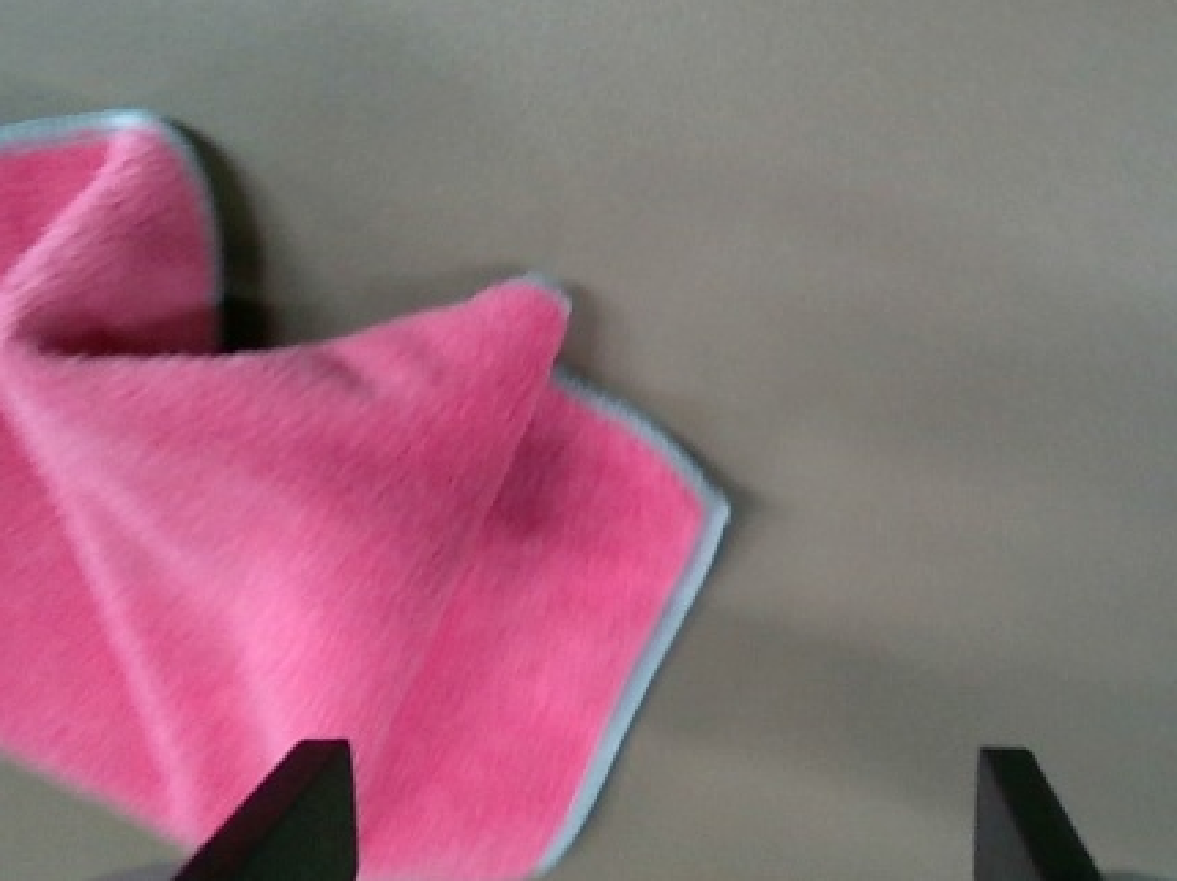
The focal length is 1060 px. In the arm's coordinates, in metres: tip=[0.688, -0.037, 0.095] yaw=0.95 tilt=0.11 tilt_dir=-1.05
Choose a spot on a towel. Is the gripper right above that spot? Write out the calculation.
Towel: pixel (171, 556)
Going straight down, the gripper lands at: (713, 551)
Gap right in the image ≈ -0.113 m
Gap up in the image ≈ 0.012 m
Image right, in the arm's axes = (cos(yaw), sin(yaw)) = (cos(0.95), sin(0.95)) = (0.582, 0.813)
Image up, in the arm's axes = (-sin(yaw), cos(yaw)) = (-0.813, 0.582)
Move = gap right * image right + gap up * image up = -0.113 * (0.582, 0.813) + 0.012 * (-0.813, 0.582) = (-0.076, -0.085) m
Goal = tip + move = (0.688, -0.037) + (-0.076, -0.085) = (0.612, -0.122) m
Distance to move = sqrt((-0.076)^2 + (-0.085)^2) = 0.114 m
Lined up (within 0.02 m)? 0.114 >= 0.02, so no
